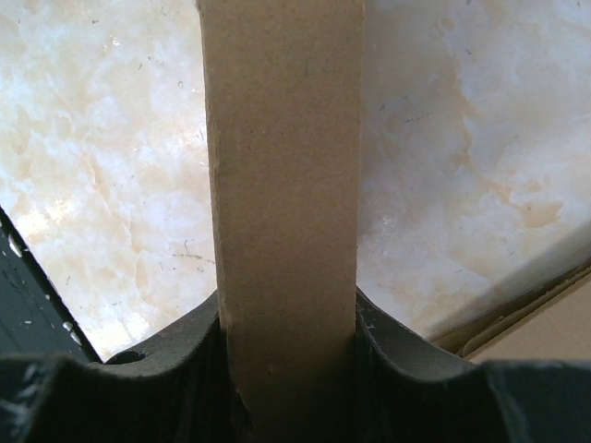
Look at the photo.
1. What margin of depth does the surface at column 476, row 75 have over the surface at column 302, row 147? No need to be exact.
12 centimeters
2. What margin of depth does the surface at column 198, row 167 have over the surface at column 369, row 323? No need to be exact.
13 centimeters
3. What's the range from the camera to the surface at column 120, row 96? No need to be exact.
21 centimeters
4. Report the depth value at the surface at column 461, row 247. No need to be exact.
22 centimeters
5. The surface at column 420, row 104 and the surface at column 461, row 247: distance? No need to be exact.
8 centimeters
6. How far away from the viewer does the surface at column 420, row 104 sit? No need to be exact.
20 centimeters
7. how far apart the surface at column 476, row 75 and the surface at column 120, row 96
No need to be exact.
18 centimeters
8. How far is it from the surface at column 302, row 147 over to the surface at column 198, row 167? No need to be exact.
15 centimeters
